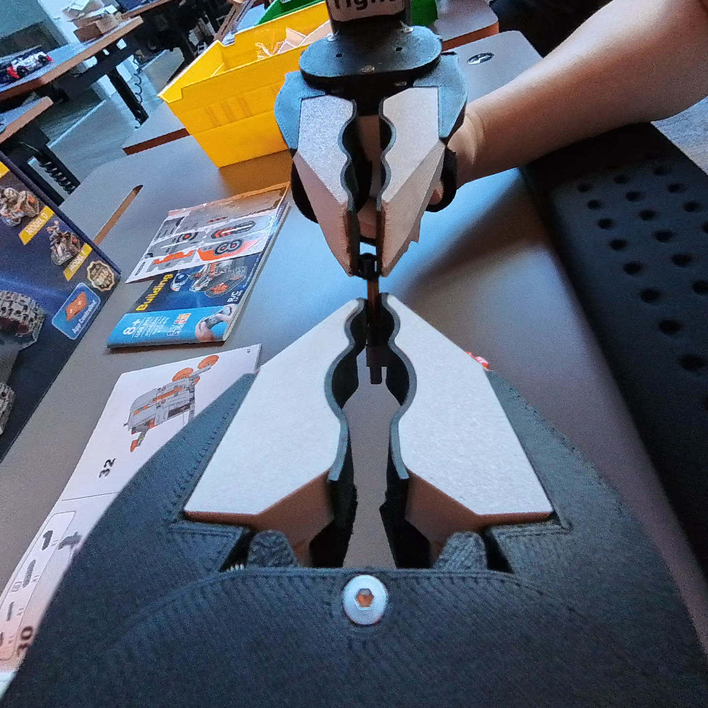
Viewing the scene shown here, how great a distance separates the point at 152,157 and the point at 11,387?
506 mm

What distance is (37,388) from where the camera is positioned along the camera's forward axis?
1.096 ft

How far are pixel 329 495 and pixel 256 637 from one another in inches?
1.01

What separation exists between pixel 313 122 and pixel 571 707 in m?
0.192

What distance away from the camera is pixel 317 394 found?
0.091m

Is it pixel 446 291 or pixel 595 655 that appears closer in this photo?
pixel 595 655

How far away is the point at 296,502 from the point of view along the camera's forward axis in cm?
6.9

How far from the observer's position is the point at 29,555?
0.238 meters

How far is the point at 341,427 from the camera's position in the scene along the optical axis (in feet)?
0.268

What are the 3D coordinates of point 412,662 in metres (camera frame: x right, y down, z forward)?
(0.007, 0.036, 0.046)

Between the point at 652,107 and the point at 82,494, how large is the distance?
19.03 inches

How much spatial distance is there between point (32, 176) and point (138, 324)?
241.1 centimetres

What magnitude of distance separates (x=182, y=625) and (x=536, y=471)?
0.060 m

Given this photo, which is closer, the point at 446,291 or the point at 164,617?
the point at 164,617

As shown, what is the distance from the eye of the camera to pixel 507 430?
7.8 cm

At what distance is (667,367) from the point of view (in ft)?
0.544

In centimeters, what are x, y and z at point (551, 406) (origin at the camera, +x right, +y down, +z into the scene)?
(10.3, 2.7, 19.3)

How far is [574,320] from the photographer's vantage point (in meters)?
0.217

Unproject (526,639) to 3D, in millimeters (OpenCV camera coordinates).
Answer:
(21, 35, 47)

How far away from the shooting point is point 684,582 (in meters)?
0.140
